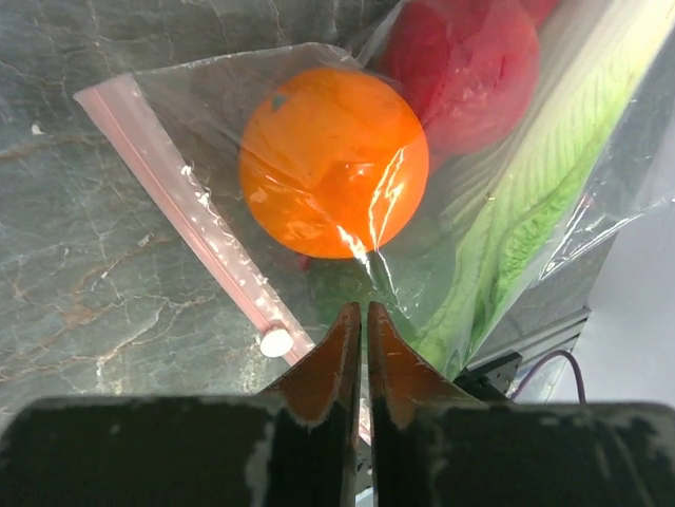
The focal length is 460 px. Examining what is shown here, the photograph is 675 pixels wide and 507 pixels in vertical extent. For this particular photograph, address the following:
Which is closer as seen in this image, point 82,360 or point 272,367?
point 82,360

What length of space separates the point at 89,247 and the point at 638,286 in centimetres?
67.4

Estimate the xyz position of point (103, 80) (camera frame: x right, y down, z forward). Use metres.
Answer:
(-0.080, -0.060, 0.163)

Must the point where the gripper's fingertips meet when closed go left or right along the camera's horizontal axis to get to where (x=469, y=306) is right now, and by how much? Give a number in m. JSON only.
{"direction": "right", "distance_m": 0.066}

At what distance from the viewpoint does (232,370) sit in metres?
0.265

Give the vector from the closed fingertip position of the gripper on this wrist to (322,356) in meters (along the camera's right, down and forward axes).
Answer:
(-0.012, 0.003, -0.052)

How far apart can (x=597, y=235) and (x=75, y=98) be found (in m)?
0.577

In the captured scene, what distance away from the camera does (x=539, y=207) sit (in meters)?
0.244

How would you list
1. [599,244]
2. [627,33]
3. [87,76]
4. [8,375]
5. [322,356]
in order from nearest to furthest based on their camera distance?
[322,356] < [87,76] < [8,375] < [627,33] < [599,244]

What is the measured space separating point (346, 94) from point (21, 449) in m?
0.156

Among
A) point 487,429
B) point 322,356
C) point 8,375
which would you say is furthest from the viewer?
point 8,375

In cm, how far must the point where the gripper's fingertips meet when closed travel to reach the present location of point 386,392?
7.1

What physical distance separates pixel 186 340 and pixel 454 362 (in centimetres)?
14.2

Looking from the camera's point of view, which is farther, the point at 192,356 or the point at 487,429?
the point at 192,356

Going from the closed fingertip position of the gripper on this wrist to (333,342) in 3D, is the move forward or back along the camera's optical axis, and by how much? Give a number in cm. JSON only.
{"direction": "back", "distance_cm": 4.4}

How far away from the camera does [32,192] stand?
166 millimetres

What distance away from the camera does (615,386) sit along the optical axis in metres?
0.650

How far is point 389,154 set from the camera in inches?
6.59

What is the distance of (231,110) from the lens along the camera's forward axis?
0.633 ft

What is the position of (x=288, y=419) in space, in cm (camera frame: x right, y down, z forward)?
(-0.4, 1.3, 3.5)

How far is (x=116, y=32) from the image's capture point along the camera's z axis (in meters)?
0.158

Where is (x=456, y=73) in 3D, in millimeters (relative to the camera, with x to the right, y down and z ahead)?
(50, -76, 189)

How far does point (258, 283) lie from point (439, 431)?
0.564 ft

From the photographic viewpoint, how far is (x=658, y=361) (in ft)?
1.968

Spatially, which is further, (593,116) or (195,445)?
(593,116)

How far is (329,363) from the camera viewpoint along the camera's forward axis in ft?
0.303
